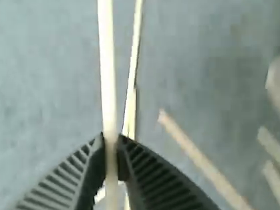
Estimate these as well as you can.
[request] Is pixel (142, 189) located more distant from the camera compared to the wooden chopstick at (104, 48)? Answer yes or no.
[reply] no
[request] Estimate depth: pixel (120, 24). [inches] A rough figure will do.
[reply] 12 inches
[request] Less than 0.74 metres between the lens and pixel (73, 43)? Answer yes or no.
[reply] yes
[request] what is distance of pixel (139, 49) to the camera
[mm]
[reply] 284 millimetres
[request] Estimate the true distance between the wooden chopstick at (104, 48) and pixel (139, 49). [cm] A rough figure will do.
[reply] 17 centimetres
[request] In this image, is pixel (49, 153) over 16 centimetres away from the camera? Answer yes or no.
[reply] yes
